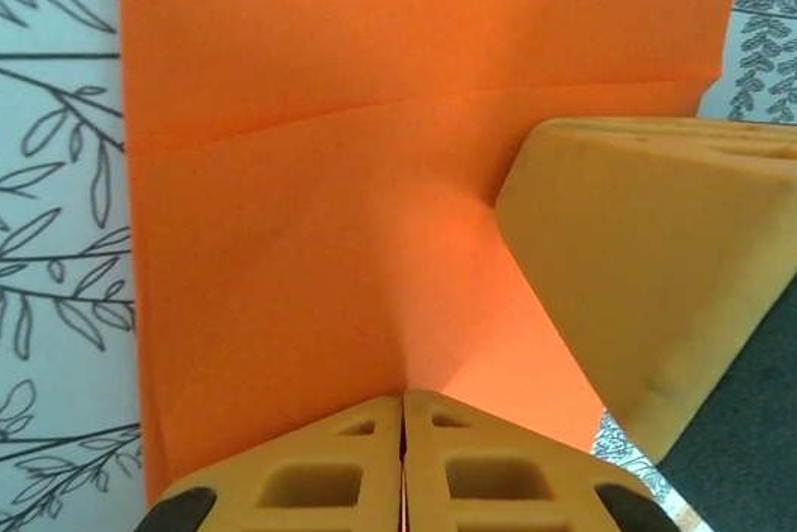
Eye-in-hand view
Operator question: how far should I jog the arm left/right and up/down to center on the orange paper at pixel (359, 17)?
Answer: left by 0.2 in, up by 2.4 in
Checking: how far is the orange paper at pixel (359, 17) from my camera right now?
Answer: 2.6 in
